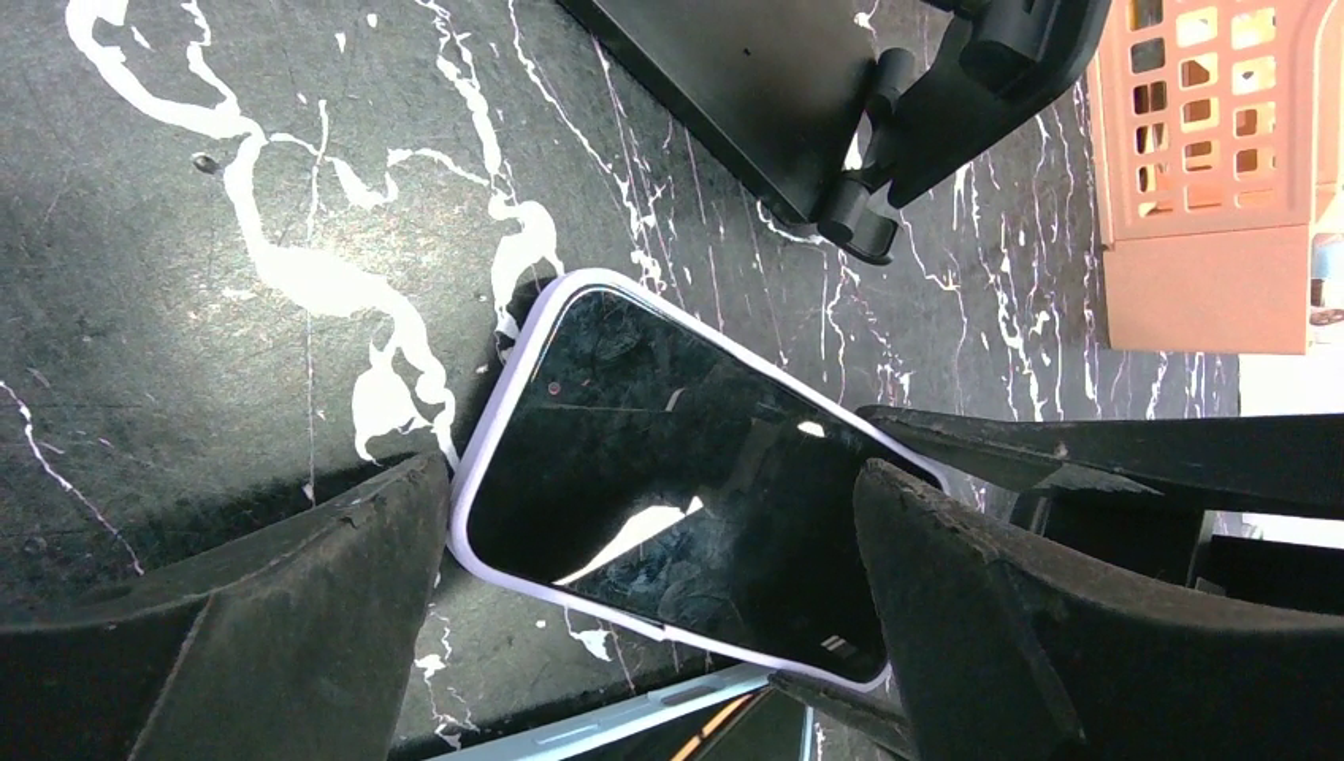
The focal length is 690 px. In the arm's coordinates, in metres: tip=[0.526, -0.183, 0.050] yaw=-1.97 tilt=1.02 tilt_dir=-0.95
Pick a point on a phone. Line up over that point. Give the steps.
Phone: pixel (660, 468)
Going straight down, the gripper lands at: (604, 458)
Error right in the image ~ 0.015 m
Error up in the image ~ -0.004 m
Image right, in the arm's axes = (cos(yaw), sin(yaw)) = (cos(-1.97), sin(-1.97)) = (-0.389, -0.921)
Image up, in the arm's axes = (-sin(yaw), cos(yaw)) = (0.921, -0.389)
Move = error right * image right + error up * image up = 0.015 * (-0.389, -0.921) + (-0.004) * (0.921, -0.389) = (-0.010, -0.012) m
New position = tip + move = (0.526, -0.183) + (-0.010, -0.012) = (0.516, -0.195) m
Distance to move = sqrt((-0.010)**2 + (-0.012)**2) = 0.016 m
Already lined up (within 0.02 m)? 0.016 < 0.02, so yes
